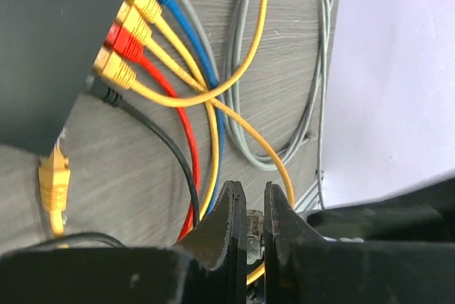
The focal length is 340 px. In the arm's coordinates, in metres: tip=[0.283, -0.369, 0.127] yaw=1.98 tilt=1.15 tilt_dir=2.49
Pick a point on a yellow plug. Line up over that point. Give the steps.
Yellow plug: at (55, 172)
Spot straight below the gripper: (84, 145)
Offset right in the image ≈ -0.026 m
Offset up in the image ≈ -0.003 m
Image right, in the arm's axes = (cos(yaw), sin(yaw)) = (cos(1.98), sin(1.98)) = (-0.398, 0.917)
Image up, in the arm's axes = (-sin(yaw), cos(yaw)) = (-0.917, -0.398)
Move = offset right * image right + offset up * image up = -0.026 * (-0.398, 0.917) + (-0.003) * (-0.917, -0.398) = (0.013, -0.023) m
New position = tip + move = (0.283, -0.369) + (0.013, -0.023) = (0.296, -0.392) m
Length of the move = sqrt(0.013^2 + (-0.023)^2) = 0.026 m
Already lined up (within 0.02 m)? 0.026 >= 0.02, so no
